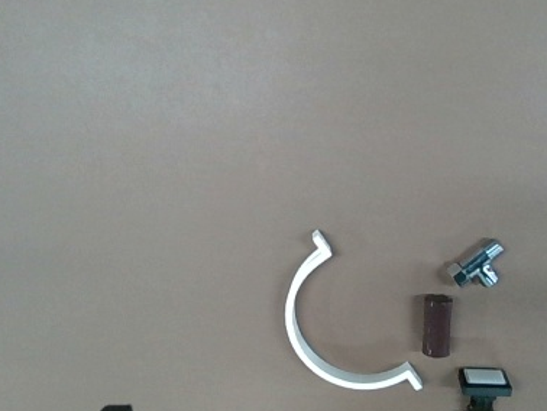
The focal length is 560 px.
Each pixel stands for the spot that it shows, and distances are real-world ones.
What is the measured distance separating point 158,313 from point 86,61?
0.273 meters

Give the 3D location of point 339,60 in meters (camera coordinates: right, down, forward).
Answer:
(0.066, -0.144, 0.559)

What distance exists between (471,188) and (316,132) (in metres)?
0.169

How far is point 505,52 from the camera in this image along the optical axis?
1.754ft

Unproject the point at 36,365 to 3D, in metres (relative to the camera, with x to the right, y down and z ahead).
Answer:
(-0.266, 0.181, 0.656)

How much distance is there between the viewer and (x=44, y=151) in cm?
61.7

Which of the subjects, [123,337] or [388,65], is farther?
[123,337]

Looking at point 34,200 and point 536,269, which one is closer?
point 536,269

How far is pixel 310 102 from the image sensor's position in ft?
1.868

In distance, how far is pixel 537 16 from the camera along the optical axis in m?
0.525

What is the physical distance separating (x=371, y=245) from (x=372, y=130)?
11.8 cm

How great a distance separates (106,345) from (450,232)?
15.65 inches

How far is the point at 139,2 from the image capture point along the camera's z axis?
0.580 meters

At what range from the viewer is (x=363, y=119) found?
1.850 ft

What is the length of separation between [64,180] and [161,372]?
234 millimetres

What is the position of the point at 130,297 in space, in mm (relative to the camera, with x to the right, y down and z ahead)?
(-154, 101, 628)

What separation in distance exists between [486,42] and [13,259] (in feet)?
1.796

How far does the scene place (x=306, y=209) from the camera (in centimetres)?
58.6

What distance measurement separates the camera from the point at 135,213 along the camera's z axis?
2.010ft

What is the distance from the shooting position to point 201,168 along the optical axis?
59.5 centimetres

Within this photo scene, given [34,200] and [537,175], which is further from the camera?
[34,200]
